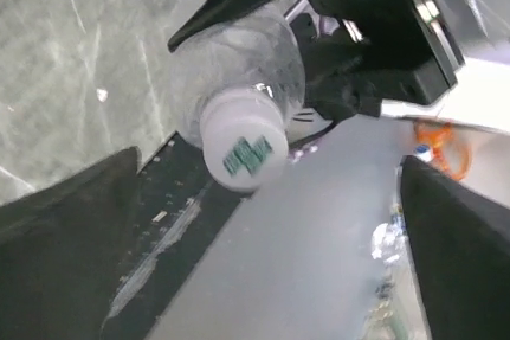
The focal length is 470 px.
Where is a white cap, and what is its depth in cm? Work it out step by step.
Location: (245, 145)
Edges: (233, 89), (254, 190)
Span in the image = sqrt((254 - 233)**2 + (190 - 89)**2) = 103 px
True span ~ 3.7 cm
Distance = focal length * true span / span in the image = 470 * 3.7 / 103 = 16.9 cm
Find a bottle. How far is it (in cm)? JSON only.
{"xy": [237, 74], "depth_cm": 18.3}
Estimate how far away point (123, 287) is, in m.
0.383
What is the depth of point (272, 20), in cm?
22.0
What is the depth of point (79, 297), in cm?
10.6
